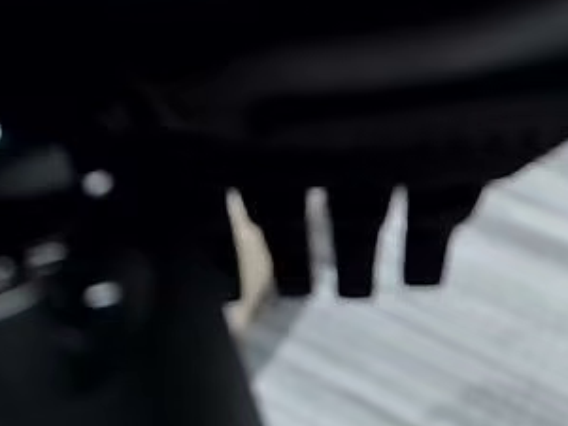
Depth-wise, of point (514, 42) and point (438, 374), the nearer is point (514, 42).
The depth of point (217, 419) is 3.0 inches.
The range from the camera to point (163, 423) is 2.7 inches.
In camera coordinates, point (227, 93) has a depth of 2.2 inches.
